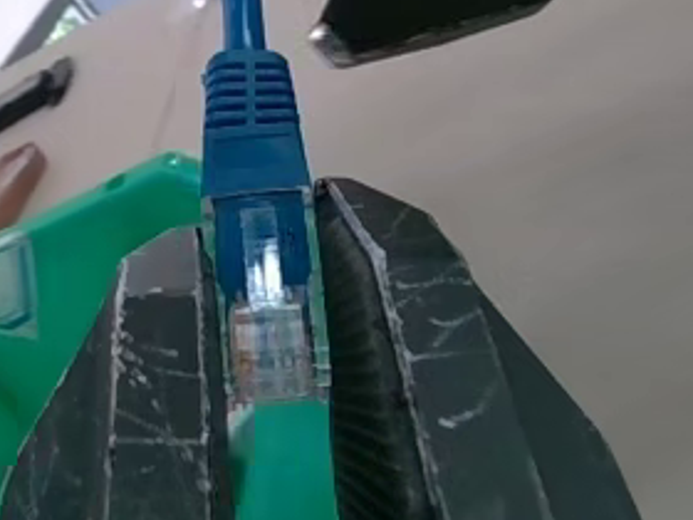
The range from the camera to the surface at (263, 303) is 3 in.
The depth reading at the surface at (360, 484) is 3 in.
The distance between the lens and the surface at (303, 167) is 4 in.
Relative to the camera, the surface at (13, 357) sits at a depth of 12 in.
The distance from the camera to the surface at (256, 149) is 4 in.
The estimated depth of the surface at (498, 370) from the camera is 3 in.
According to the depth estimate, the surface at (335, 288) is 3 in from the camera.
